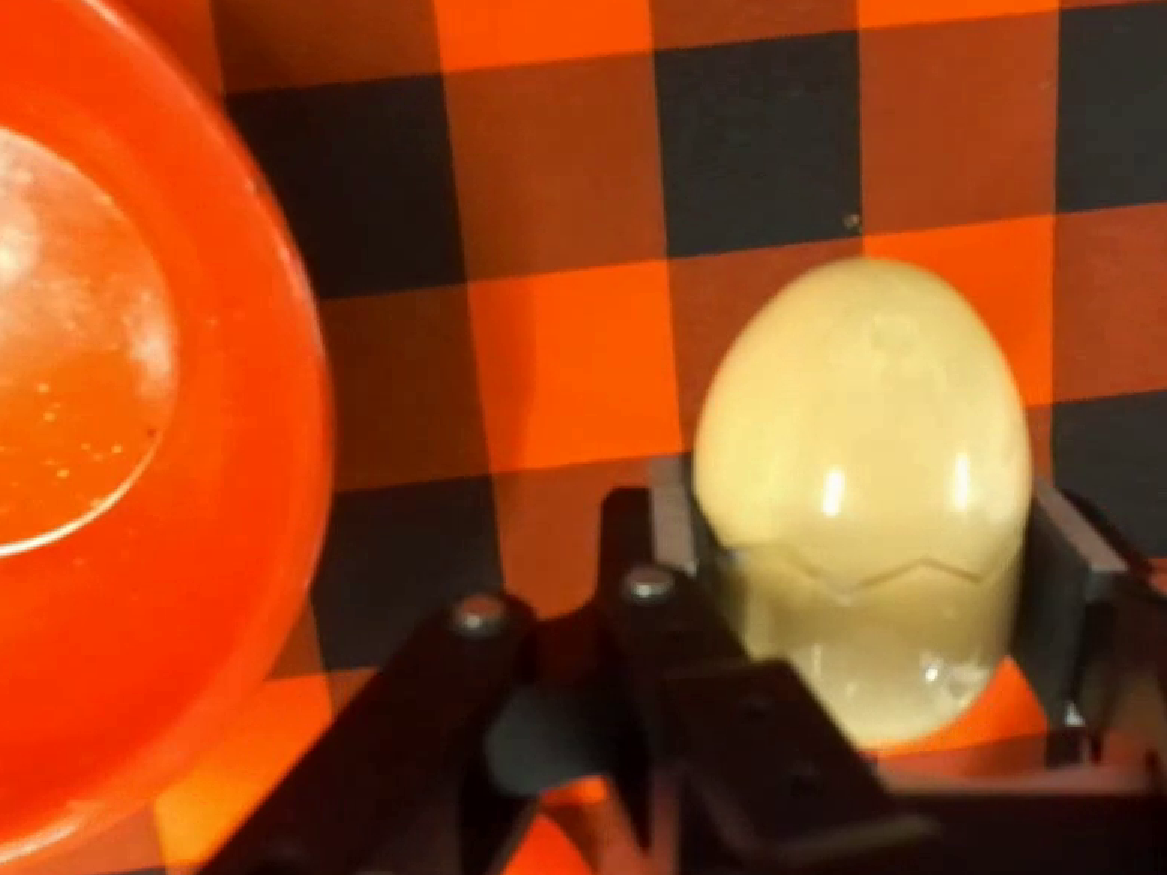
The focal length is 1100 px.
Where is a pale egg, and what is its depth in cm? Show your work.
Pixel: (867, 419)
Endpoints: (808, 270), (937, 730)
Span in pixels = √((937 − 808)² + (730 − 270)²) = 478 px
Actual span ≈ 6.7 cm
Depth = focal length × actual span ÷ span in pixels = 1100 × 6.7 ÷ 478 = 15.4 cm
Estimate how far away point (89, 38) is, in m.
0.15
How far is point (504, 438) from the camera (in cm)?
22.7
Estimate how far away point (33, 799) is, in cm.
18.3
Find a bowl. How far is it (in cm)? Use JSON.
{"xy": [273, 361], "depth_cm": 17.1}
